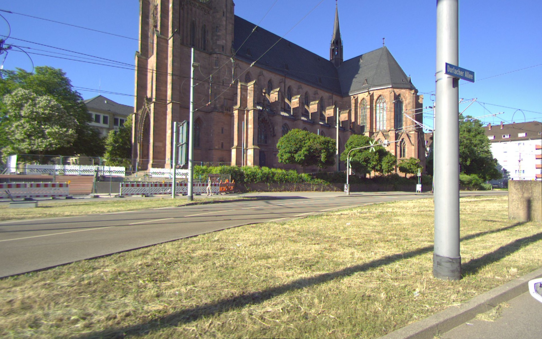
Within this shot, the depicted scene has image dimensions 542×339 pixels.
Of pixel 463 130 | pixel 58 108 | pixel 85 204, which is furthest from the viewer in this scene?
pixel 463 130

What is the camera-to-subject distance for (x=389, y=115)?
5733 cm

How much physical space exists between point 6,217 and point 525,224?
1825 cm

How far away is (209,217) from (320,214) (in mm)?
4939

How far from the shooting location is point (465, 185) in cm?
5734

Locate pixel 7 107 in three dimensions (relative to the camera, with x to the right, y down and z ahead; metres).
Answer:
(-39.26, -9.05, 41.13)

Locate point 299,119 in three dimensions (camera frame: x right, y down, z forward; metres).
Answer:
(4.52, -8.71, 48.53)

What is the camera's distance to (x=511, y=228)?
891cm

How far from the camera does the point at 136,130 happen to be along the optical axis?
44569 mm

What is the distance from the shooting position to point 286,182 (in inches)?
1380

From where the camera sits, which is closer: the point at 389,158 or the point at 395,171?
the point at 389,158

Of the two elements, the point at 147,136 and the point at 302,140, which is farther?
the point at 147,136

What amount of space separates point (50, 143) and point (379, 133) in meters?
56.4

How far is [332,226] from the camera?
9.13 metres

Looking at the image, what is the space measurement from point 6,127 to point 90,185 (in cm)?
2442

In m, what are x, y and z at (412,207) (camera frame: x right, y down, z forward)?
(8.22, 2.06, 16.46)

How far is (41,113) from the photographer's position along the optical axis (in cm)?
3807

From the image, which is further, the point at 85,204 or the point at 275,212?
the point at 85,204

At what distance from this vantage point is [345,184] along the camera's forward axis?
33365mm

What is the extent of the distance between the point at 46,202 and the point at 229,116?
32.0 meters

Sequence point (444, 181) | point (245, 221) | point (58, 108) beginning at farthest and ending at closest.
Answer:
1. point (58, 108)
2. point (245, 221)
3. point (444, 181)

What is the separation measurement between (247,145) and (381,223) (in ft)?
110

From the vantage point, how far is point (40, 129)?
1530 inches
